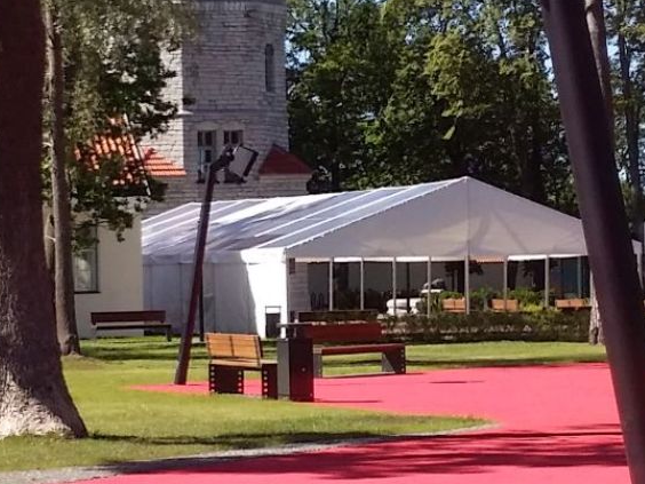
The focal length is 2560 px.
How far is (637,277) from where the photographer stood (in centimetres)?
813

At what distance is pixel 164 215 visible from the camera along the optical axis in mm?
61948

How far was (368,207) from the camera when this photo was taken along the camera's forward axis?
50.8 metres

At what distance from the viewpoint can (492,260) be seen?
2060 inches

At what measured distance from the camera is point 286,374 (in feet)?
93.1

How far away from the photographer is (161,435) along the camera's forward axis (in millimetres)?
22499

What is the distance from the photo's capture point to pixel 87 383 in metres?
33.3

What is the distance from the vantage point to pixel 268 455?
794 inches

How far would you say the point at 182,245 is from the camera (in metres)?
56.6
